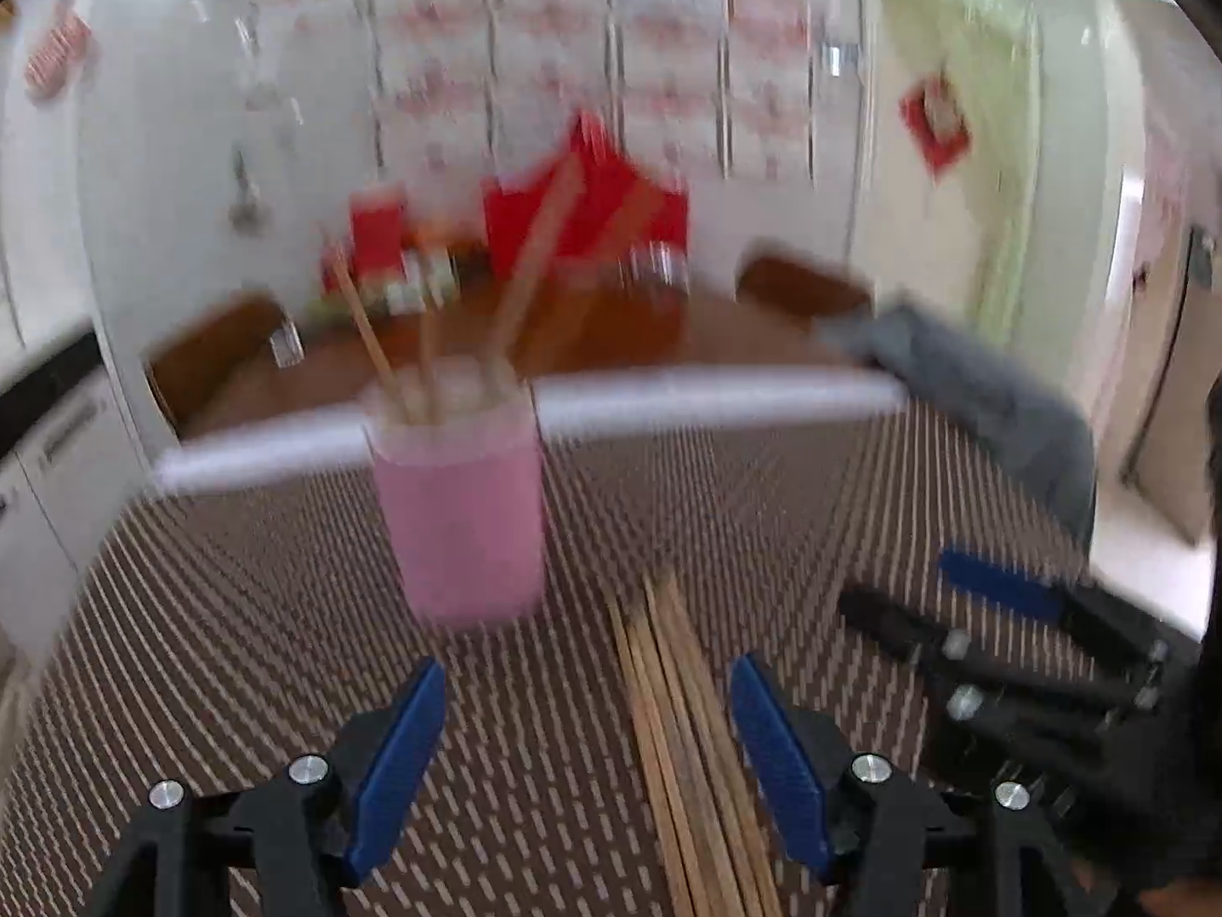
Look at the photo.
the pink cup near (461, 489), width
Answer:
approx. 8.3 cm
